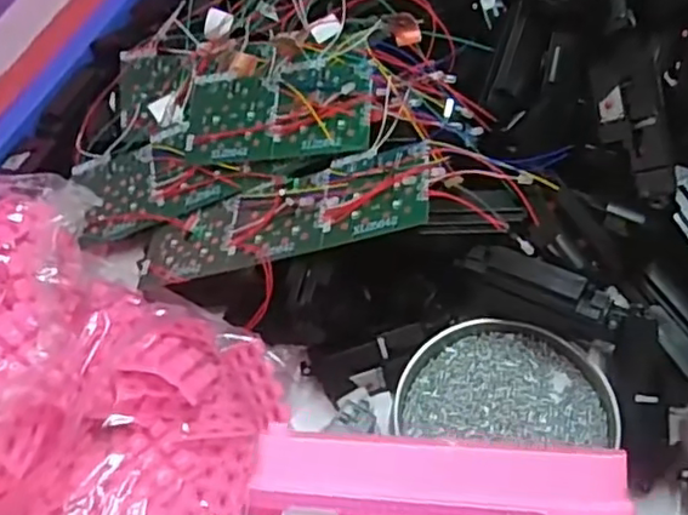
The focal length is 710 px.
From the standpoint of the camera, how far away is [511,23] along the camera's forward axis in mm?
506

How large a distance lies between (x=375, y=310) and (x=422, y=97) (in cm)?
15.3

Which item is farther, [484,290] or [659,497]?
[484,290]

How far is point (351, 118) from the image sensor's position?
485 millimetres

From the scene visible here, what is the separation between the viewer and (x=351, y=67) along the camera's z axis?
0.498 m

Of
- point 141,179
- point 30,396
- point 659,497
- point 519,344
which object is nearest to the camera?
point 30,396

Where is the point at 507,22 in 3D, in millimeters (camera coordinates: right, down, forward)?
(120, -173, 509)

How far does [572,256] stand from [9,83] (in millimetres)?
508

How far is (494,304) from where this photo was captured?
47.6 centimetres

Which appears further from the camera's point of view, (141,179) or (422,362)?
(141,179)

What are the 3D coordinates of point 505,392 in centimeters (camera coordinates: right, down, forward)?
(10.3, 8.6, 44.4)

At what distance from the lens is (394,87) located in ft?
1.583

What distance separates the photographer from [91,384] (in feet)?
1.480

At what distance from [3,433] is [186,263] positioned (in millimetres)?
170

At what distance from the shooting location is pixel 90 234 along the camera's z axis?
1.839 ft

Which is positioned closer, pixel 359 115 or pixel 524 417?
pixel 524 417

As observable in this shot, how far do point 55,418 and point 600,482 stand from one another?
0.301 m

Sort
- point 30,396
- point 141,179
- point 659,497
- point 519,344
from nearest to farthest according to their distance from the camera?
1. point 30,396
2. point 659,497
3. point 519,344
4. point 141,179

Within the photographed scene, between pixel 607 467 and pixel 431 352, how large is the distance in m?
0.251

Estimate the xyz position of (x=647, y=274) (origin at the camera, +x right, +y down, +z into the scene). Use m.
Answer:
(0.213, 0.012, 0.481)

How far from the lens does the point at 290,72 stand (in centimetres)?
51.6

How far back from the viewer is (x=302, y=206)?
47.5 centimetres

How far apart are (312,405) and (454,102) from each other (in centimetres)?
23.2
